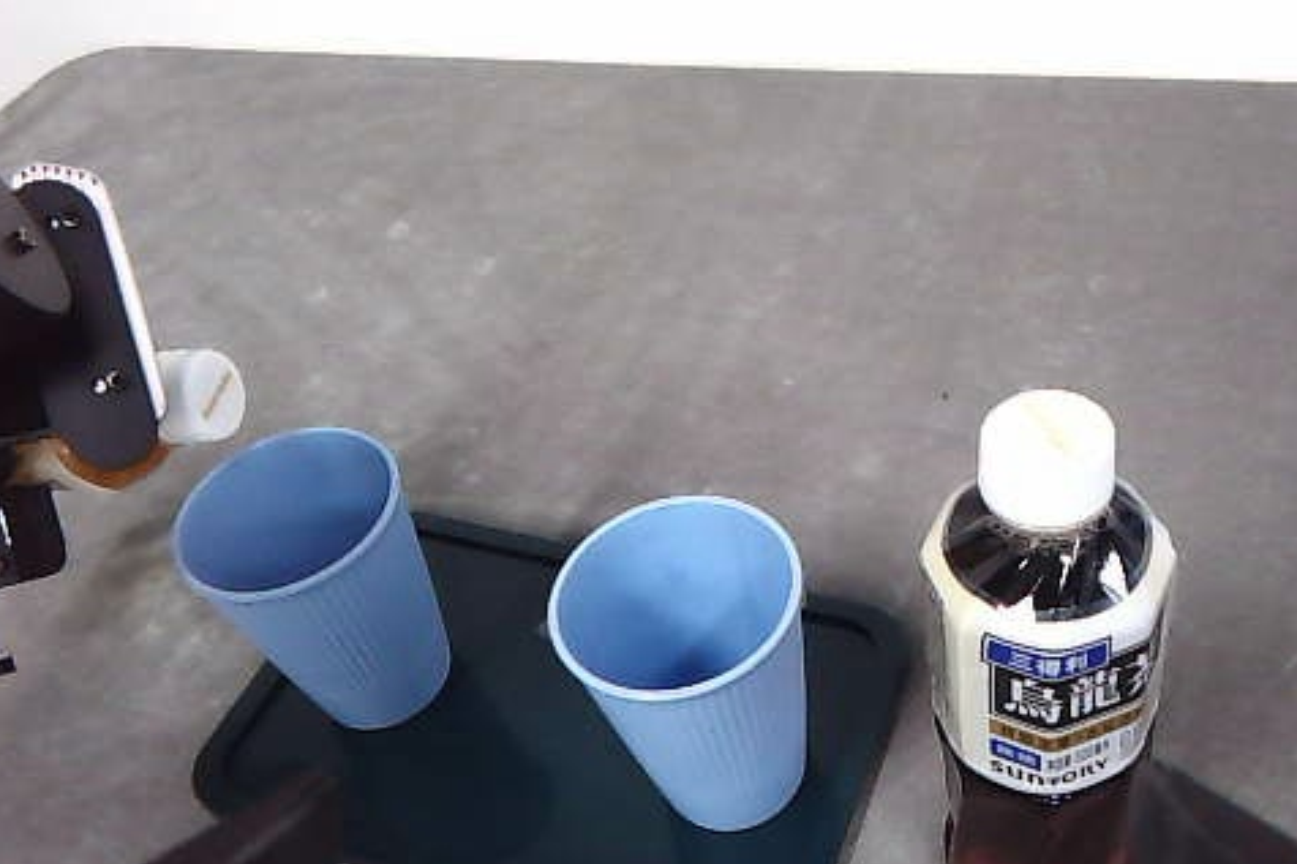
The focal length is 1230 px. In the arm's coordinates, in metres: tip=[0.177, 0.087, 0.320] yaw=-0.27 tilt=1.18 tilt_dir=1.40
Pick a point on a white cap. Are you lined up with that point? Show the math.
White cap: at (1050, 434)
Going straight down, the gripper lands: below the image
Gap right in the image ≈ 0.052 m
Gap up in the image ≈ 0.145 m
Image right, in the arm's axes = (cos(yaw), sin(yaw)) = (cos(-0.27), sin(-0.27)) = (0.964, -0.267)
Image up, in the arm's axes = (-sin(yaw), cos(yaw)) = (0.267, 0.964)
Move = gap right × image right + gap up × image up = 0.052 × (0.964, -0.267) + 0.145 × (0.267, 0.964) = (0.089, 0.126) m
Goal = tip + move = (0.177, 0.087) + (0.089, 0.126) = (0.266, 0.213) m
Length of the move = √(0.089² + 0.126²) = 0.154 m
Lined up (within 0.02 m)? 0.154 ≥ 0.02, so no
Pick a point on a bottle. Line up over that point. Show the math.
Bottle: at (1044, 557)
Going straight down, the gripper lands: below the image
Gap right in the image ≈ 0.047 m
Gap up in the image ≈ 0.132 m
Image right, in the arm's axes = (cos(yaw), sin(yaw)) = (cos(-0.27), sin(-0.27)) = (0.964, -0.267)
Image up, in the arm's axes = (-sin(yaw), cos(yaw)) = (0.267, 0.964)
Move = gap right × image right + gap up × image up = 0.047 × (0.964, -0.267) + 0.132 × (0.267, 0.964) = (0.081, 0.115) m
Goal = tip + move = (0.177, 0.087) + (0.081, 0.115) = (0.258, 0.202) m
Length of the move = √(0.081² + 0.115²) = 0.141 m
Already lined up (within 0.02 m)? 0.141 ≥ 0.02, so no
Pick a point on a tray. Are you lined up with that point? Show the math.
Tray: at (505, 802)
Going straight down, the gripper lands: below the image
Gap right in the image ≈ -0.151 m
Gap up in the image ≈ 0.191 m
Image right, in the arm's axes = (cos(yaw), sin(yaw)) = (cos(-0.27), sin(-0.27)) = (0.964, -0.267)
Image up, in the arm's axes = (-sin(yaw), cos(yaw)) = (0.267, 0.964)
Move = gap right × image right + gap up × image up = -0.151 × (0.964, -0.267) + 0.191 × (0.267, 0.964) = (-0.095, 0.224) m
Goal = tip + move = (0.177, 0.087) + (-0.095, 0.224) = (0.082, 0.311) m
Length of the move = √((-0.095)² + 0.224²) = 0.243 m
Lined up (within 0.02 m)? 0.243 ≥ 0.02, so no
